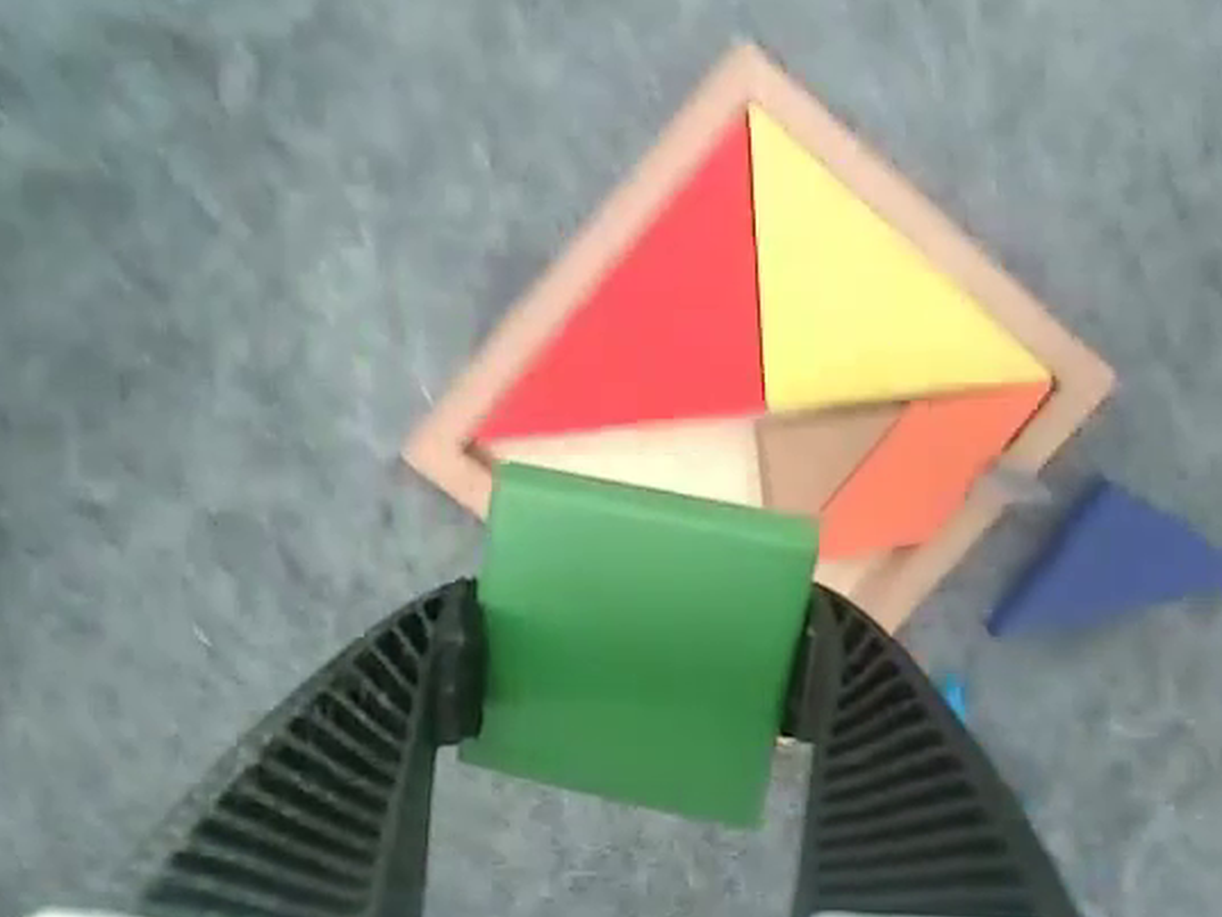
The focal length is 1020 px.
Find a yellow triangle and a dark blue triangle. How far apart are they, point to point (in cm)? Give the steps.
Yellow triangle: at (854, 283), depth ~ 24.7 cm
Dark blue triangle: at (1111, 560), depth ~ 26.6 cm
Offset across the image ~ 9.8 cm
Depth offset = 26.6 - 24.7 = 1.9 cm
Distance = sqrt(offset across the image**2 + depth offset**2) = sqrt(9.8**2 + 1.9**2) = 10.0 cm
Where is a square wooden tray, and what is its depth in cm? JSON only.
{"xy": [442, 449], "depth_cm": 24.9}
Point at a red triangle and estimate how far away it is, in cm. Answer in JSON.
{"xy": [647, 331], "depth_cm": 24.6}
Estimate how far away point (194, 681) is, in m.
0.26
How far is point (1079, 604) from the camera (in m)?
0.27
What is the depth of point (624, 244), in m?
0.24
